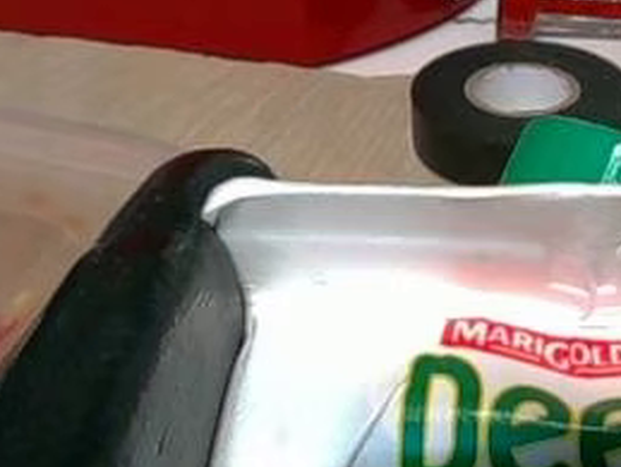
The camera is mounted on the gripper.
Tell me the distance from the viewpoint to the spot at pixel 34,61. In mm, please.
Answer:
The camera is 383 millimetres from the spot at pixel 34,61.
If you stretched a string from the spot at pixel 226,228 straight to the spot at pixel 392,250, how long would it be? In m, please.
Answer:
That's roughly 0.014 metres.
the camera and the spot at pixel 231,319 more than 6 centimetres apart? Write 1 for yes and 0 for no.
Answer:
1
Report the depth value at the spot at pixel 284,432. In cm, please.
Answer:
Its depth is about 8.2 centimetres.
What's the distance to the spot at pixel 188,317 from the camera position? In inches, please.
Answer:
Roughly 3.1 inches.
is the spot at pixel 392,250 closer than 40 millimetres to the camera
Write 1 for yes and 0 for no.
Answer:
0
